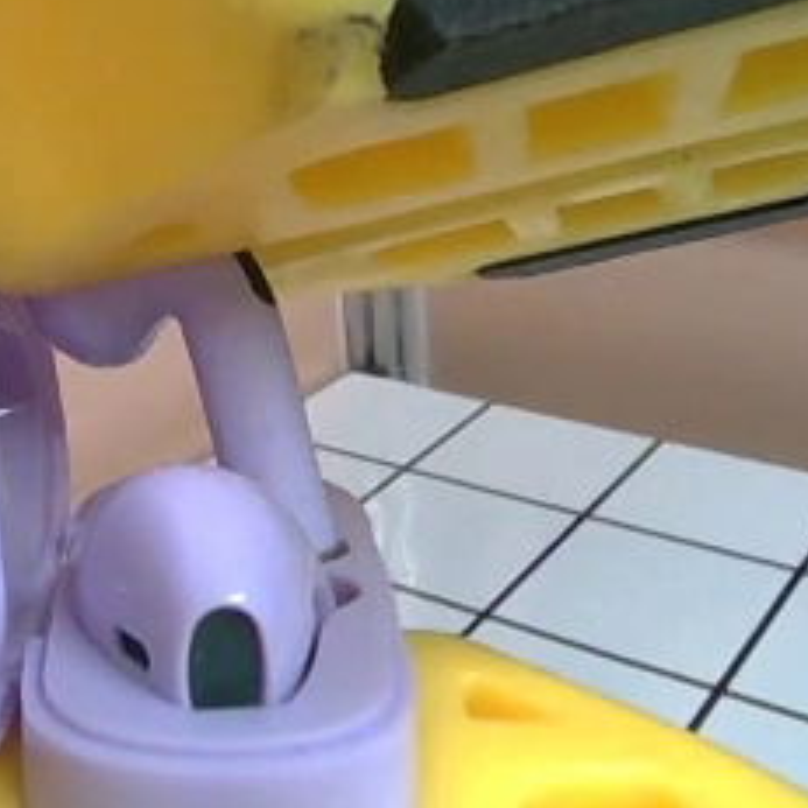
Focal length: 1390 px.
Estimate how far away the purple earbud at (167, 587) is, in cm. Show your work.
True size ≈ 1.3 cm
Edges: (71, 587), (323, 587)
Apparent size = 323 - 71 = 252 px
Distance from the camera = focal length × true size / apparent size = 1390 × 1.3 / 252 = 7.2 cm
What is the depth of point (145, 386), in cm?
75.7
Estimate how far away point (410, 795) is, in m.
0.066
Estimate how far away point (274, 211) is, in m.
0.078
